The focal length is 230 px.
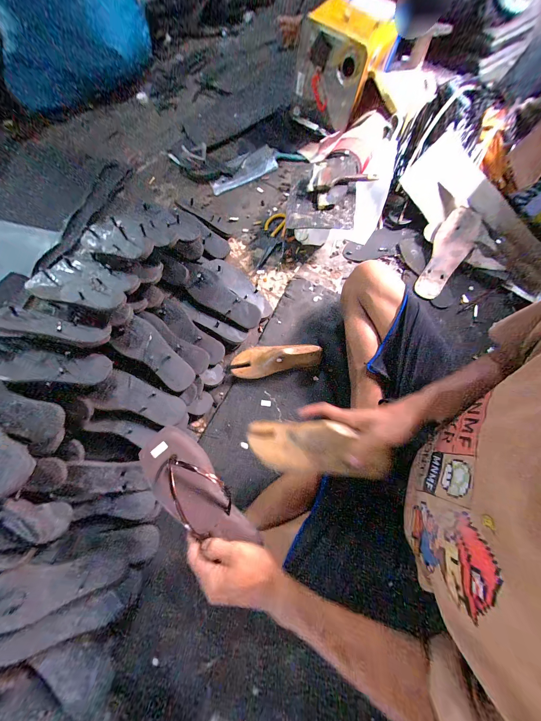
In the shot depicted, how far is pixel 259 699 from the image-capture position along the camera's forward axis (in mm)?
451

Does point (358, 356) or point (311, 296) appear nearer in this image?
point (358, 356)

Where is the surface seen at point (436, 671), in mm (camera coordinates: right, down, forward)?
(172, 323, 240)

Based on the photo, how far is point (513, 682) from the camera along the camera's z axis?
16.2 cm

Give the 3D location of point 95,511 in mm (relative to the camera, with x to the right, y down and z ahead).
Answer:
(-365, 314, 481)

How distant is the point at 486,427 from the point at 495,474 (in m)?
0.058

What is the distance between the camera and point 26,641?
402 millimetres

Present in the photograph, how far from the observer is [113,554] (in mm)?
478

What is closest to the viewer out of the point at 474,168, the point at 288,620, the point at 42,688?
the point at 288,620

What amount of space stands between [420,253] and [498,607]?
739 mm

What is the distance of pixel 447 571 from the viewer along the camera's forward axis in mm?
236

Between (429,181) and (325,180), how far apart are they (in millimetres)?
293

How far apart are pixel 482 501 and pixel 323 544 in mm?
239

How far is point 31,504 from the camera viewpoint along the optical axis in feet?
1.452

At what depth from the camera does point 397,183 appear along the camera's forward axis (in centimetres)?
65.6

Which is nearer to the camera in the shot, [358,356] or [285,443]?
[285,443]

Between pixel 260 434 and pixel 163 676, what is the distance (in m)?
0.521

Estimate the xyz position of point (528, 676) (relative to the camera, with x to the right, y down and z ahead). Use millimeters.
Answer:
(172, 211, 154)

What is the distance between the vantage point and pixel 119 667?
43.5 centimetres

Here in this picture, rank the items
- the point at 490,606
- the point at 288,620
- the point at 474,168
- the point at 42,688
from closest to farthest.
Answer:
the point at 490,606 → the point at 288,620 → the point at 42,688 → the point at 474,168

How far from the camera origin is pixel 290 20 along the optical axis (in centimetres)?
74.7

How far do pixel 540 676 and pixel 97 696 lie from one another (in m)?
0.683

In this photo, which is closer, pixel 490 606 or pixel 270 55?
pixel 490 606
